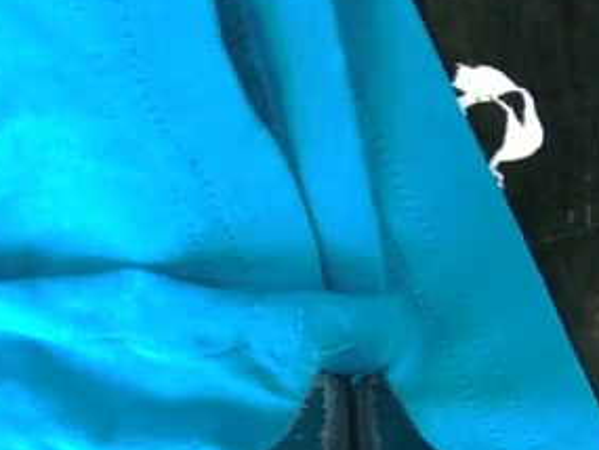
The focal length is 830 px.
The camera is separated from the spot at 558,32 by 12.0 centimetres.
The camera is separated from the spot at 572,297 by 13.6 centimetres.
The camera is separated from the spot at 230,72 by 12.6 centimetres.
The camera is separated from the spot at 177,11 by 12.4 centimetres.
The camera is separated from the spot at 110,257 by 14.3 centimetres.
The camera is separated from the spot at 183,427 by 15.1 centimetres.
